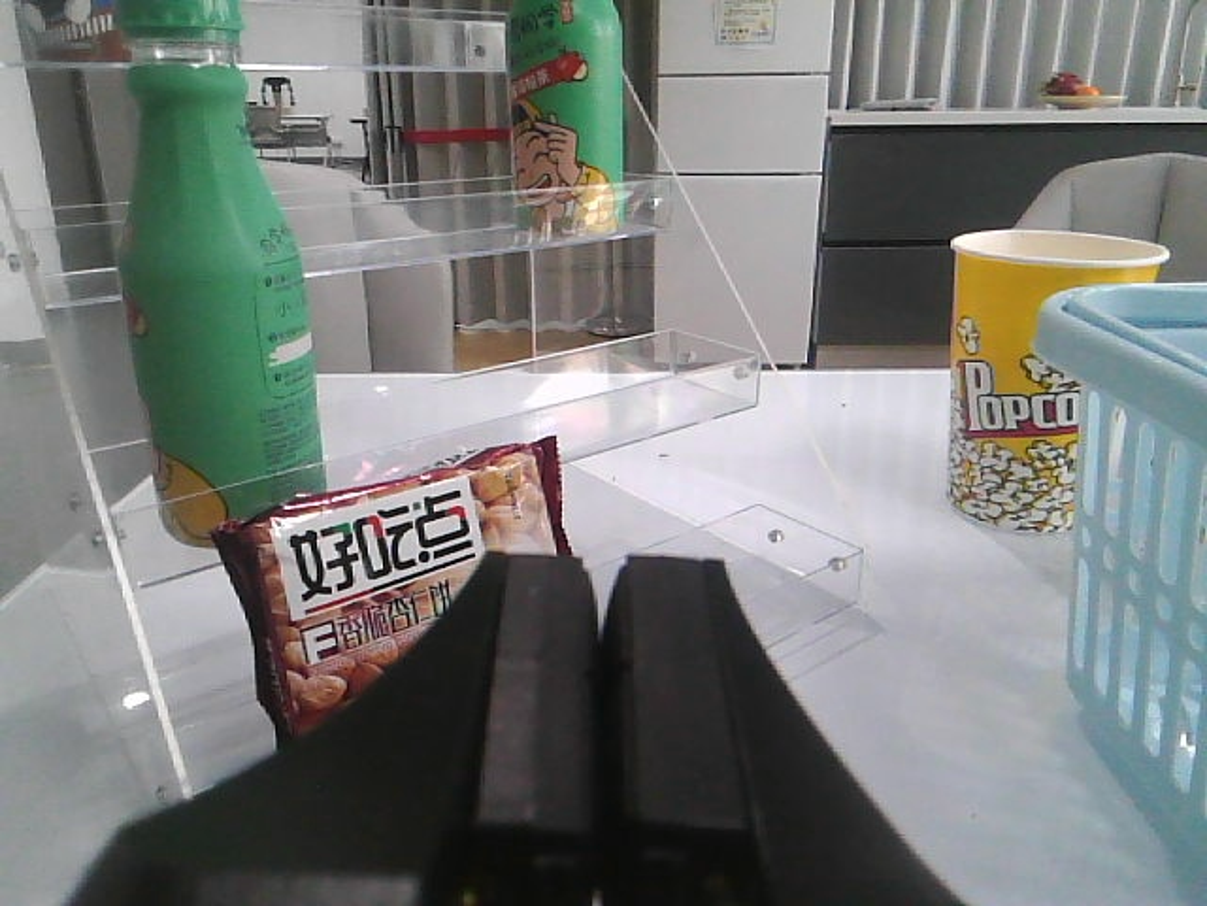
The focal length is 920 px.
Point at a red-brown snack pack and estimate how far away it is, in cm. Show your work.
Pixel: (342, 574)
Edge pixels: (251, 630), (567, 540)
Apparent size = sqrt((567 - 251)^2 + (630 - 540)^2) = 329 px
Actual size: about 13.1 cm
Distance from the camera = focal length * actual size / apparent size = 920 * 13.1 / 329 = 36.6 cm
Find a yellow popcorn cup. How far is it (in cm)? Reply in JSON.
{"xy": [1011, 453], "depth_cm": 57.4}
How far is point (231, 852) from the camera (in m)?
0.059
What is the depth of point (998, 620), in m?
0.498
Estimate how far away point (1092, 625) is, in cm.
39.0
